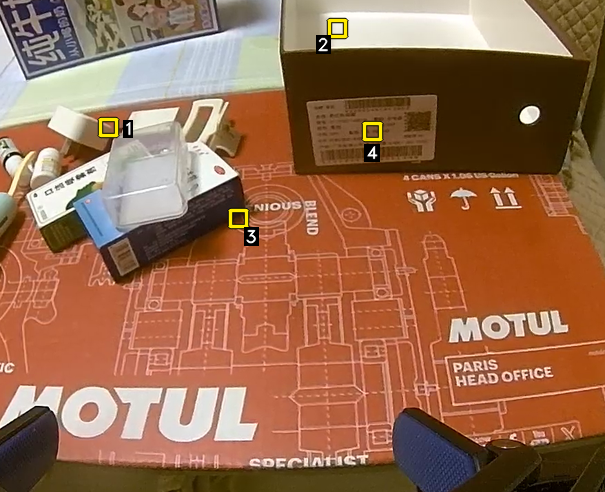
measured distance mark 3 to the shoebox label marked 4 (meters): 0.127
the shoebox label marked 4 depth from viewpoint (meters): 0.402
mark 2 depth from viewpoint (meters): 0.627
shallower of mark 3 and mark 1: mark 3
